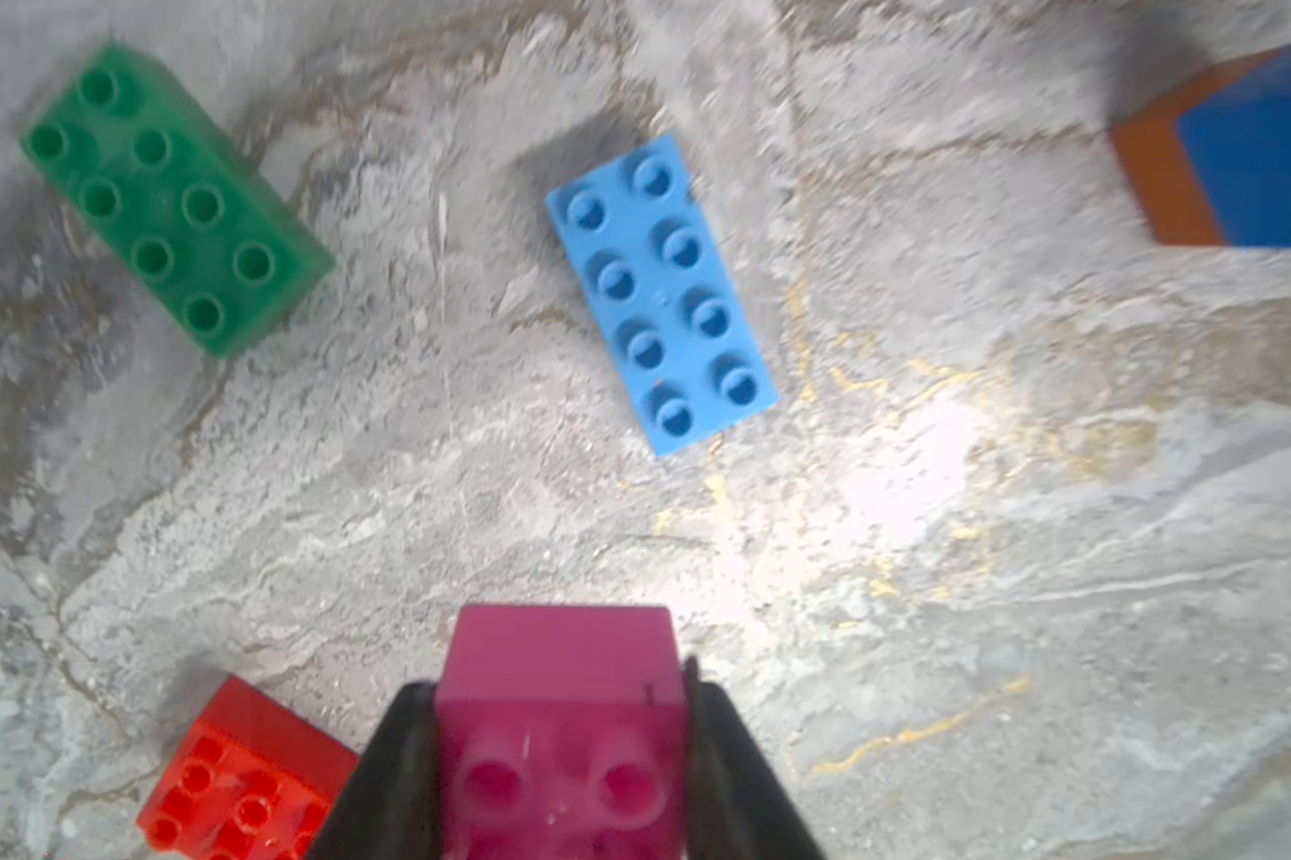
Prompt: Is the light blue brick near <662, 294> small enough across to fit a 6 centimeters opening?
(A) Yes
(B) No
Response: A

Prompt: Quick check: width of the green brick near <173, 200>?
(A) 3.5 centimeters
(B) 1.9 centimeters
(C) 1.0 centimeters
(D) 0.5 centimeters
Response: A

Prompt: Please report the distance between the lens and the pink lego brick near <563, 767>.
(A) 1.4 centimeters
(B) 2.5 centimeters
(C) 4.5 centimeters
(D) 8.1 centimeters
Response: D

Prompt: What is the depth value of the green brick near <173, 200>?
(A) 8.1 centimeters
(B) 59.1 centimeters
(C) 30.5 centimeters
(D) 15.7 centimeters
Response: D

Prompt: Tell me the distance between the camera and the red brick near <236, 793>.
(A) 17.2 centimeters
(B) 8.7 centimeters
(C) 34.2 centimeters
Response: A

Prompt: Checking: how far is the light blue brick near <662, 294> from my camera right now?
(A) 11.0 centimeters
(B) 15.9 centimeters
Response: B

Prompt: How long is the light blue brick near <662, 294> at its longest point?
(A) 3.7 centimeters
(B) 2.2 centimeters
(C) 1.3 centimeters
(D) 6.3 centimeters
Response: D

